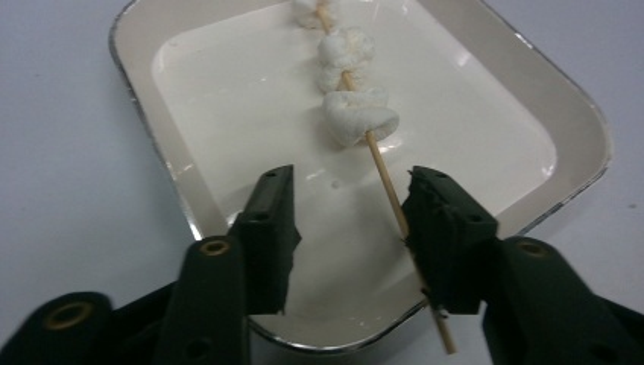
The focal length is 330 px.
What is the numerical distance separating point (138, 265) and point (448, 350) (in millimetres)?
93

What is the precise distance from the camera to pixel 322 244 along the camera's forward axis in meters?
0.110

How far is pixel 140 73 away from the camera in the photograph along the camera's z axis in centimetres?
12.7

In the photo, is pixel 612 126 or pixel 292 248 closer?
pixel 292 248

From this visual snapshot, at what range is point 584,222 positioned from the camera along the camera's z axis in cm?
12.5

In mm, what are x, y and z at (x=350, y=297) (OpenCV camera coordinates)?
(9, 36, 103)

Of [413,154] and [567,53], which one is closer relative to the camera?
[413,154]

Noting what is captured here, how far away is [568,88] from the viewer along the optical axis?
0.130m

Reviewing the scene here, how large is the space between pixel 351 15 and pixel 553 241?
0.432 feet

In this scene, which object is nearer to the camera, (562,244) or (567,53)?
(562,244)

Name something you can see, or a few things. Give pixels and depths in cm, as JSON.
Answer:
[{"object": "glossy tray", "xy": [230, 99], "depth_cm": 13.3}]

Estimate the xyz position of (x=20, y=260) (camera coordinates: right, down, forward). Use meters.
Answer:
(-0.094, 0.024, 0.101)

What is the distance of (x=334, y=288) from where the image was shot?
0.105 m

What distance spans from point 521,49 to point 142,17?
15.7 cm

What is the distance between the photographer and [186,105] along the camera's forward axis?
0.427 ft

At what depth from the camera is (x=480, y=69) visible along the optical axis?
152 millimetres

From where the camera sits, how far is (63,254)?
103 mm

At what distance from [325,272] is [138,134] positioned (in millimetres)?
87
